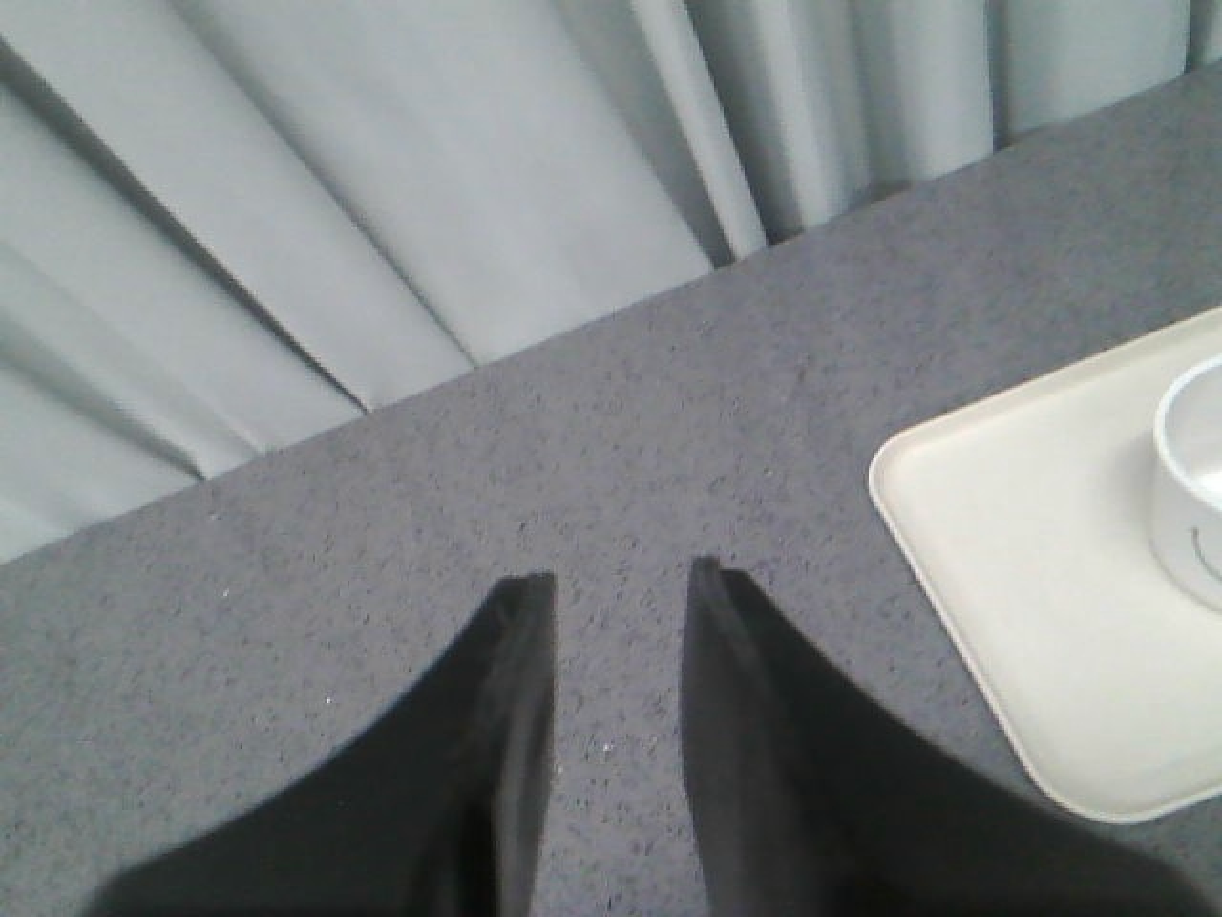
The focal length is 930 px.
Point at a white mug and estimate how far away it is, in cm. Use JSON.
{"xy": [1186, 507], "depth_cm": 38.0}
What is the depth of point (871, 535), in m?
0.499
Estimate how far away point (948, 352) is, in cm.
55.8
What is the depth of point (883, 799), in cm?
6.9
